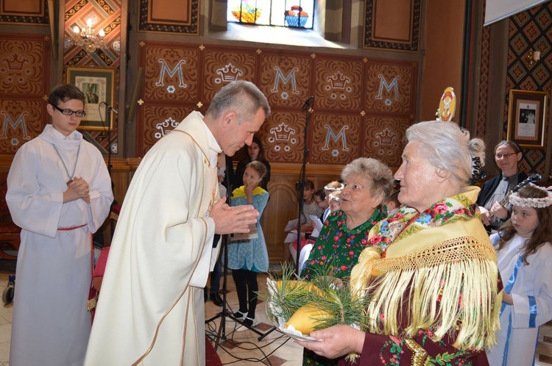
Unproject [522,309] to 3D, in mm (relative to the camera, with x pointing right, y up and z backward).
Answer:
(1559, -799, -3057)

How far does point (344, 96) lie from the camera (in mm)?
7984

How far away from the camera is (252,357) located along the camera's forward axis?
421 centimetres

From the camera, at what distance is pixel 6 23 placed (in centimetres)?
714

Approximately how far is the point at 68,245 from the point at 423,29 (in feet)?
22.6

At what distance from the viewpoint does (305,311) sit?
161 centimetres

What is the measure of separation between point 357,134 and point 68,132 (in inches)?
215

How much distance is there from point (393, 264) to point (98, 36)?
21.5 ft

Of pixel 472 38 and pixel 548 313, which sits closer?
pixel 548 313

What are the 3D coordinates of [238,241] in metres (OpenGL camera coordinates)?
(-0.39, -0.60, -4.95)

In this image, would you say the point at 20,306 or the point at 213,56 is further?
the point at 213,56

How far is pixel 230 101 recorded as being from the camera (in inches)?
91.5

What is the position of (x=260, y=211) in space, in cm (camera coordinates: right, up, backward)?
(-16, -30, -520)

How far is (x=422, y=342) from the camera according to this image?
61.1 inches

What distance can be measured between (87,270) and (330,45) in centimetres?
582

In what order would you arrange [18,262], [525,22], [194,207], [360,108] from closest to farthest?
[194,207], [18,262], [525,22], [360,108]

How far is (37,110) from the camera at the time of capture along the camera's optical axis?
728cm

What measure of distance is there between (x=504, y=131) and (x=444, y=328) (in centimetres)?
603

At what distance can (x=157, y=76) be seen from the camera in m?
7.42

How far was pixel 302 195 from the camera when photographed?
481 cm

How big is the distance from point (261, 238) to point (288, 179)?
9.30 ft

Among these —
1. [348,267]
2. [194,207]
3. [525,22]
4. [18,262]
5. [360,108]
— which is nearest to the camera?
[194,207]

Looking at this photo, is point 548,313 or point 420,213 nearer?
point 420,213
